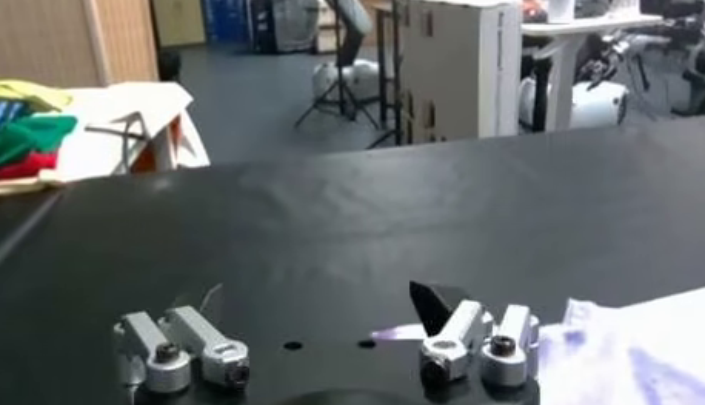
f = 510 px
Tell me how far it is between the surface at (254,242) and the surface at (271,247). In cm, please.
roughly 1.8 centimeters
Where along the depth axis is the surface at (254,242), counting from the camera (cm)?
roughly 43.6 centimeters
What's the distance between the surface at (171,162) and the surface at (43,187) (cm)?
roughly 57.1 centimeters
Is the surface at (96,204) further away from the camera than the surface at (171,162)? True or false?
false
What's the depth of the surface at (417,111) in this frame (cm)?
roughly 187.9 centimeters
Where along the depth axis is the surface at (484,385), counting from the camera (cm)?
roughly 16.7 centimeters
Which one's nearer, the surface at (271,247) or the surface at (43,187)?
the surface at (271,247)
